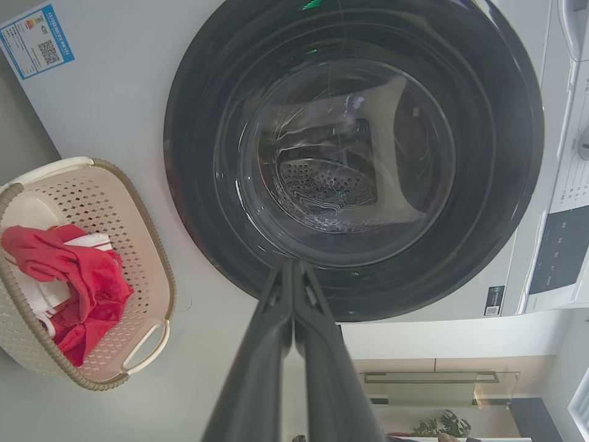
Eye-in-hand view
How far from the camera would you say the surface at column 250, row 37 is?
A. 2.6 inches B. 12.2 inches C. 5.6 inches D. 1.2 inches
B.
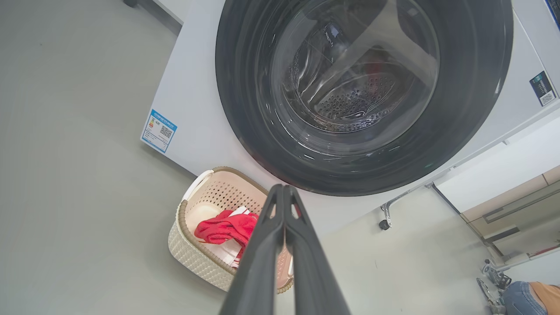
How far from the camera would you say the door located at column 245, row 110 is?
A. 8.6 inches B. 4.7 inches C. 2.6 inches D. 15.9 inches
D.
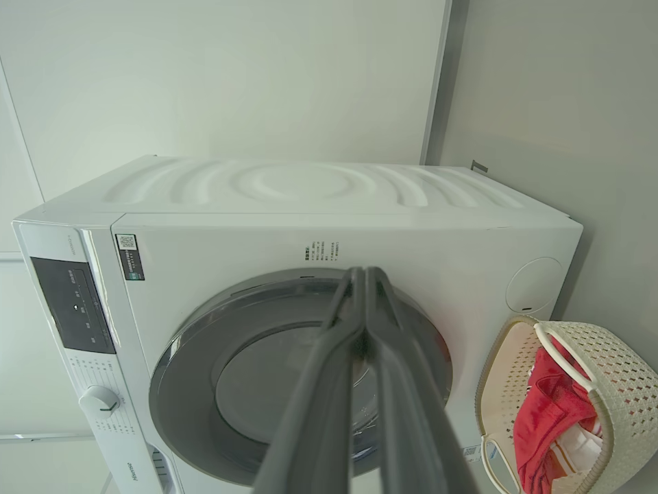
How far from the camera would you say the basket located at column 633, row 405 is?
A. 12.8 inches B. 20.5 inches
A.
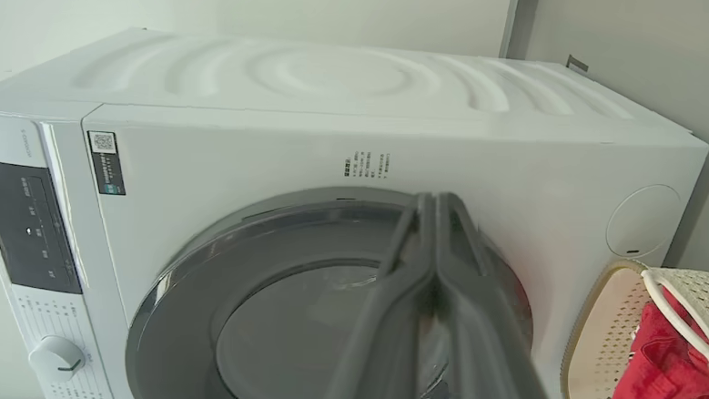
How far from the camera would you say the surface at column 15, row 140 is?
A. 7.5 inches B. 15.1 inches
B.
